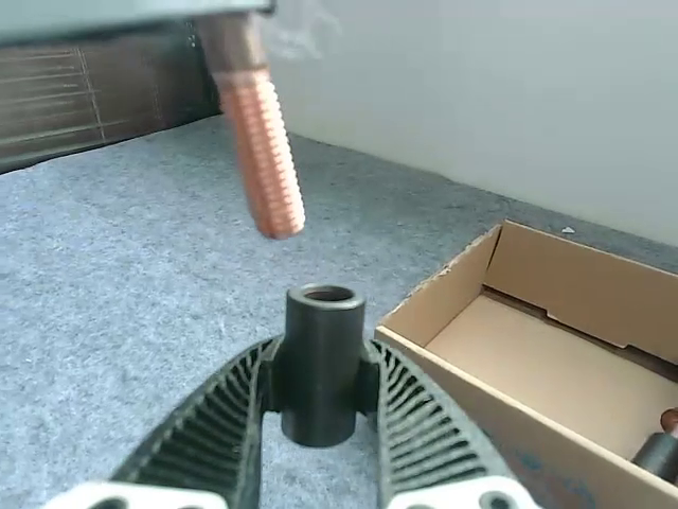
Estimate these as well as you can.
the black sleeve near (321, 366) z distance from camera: 10.6 centimeters.
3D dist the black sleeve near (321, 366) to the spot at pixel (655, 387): 25.7 centimeters.
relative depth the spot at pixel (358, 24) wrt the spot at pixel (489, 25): 9.4 centimeters.
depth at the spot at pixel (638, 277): 29.2 centimeters.
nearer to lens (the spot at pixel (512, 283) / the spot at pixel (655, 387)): The spot at pixel (655, 387).
